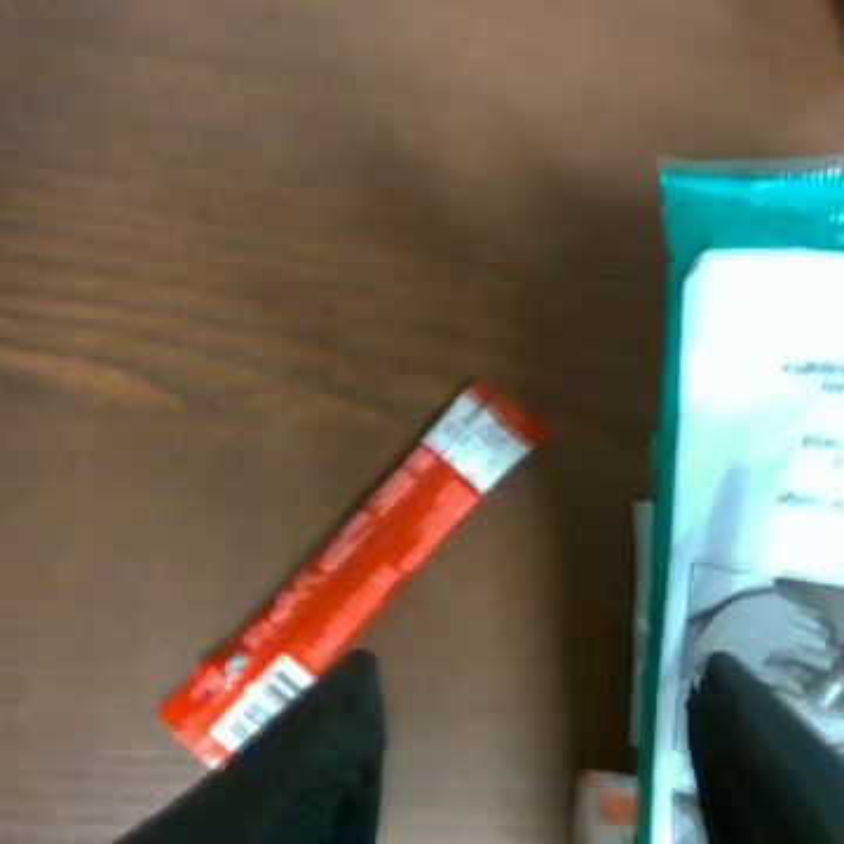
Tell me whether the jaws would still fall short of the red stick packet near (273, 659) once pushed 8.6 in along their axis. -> nope
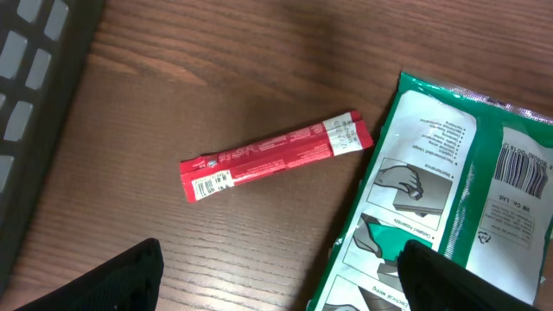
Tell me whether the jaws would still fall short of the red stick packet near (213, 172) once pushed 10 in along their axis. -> nope
